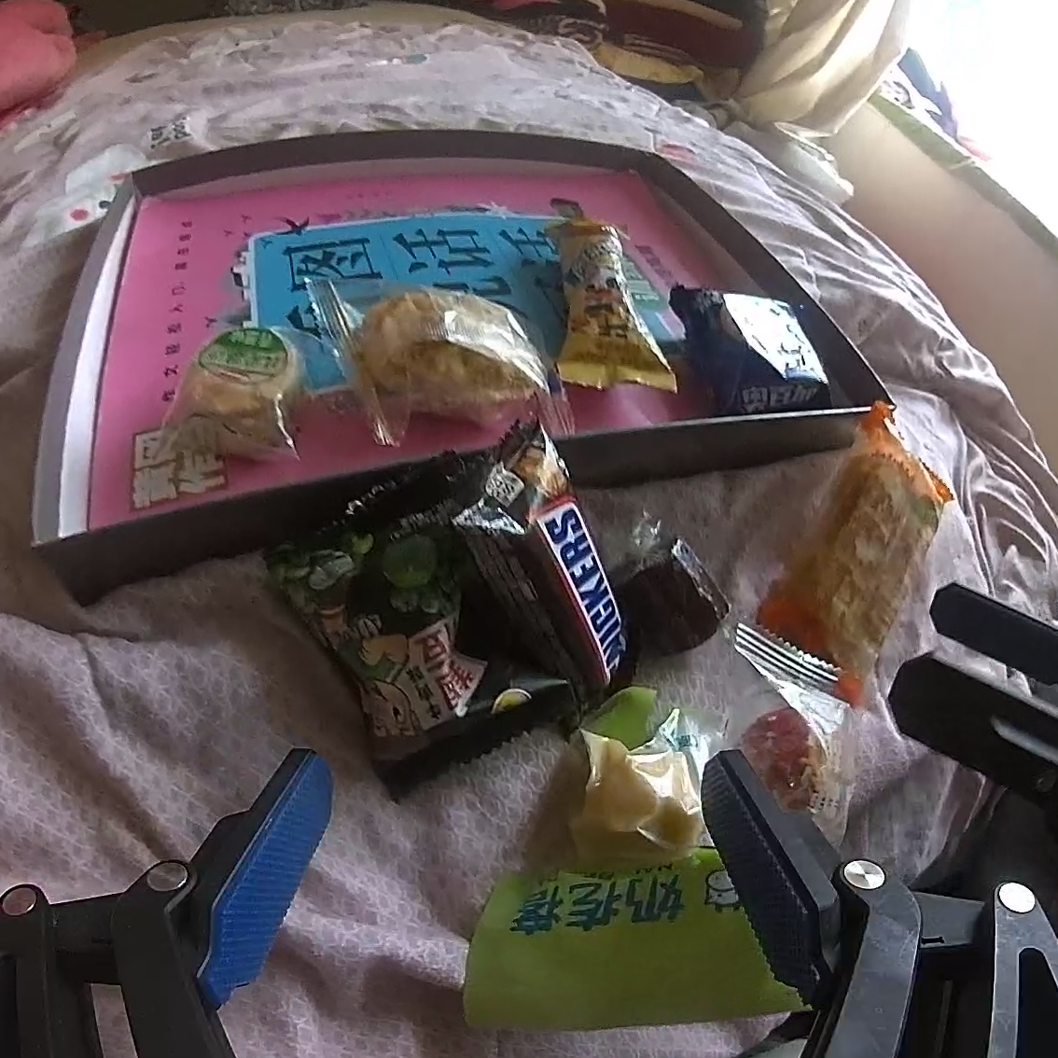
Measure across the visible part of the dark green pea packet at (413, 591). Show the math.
Real size ≈ 6.6 cm
Edge pixels: (369, 492), (484, 752)
Size in pixels = √((484 − 369)² + (752 − 492)²) = 284 px
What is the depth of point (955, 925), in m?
0.06
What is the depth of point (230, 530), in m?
0.12
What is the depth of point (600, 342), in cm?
17.8
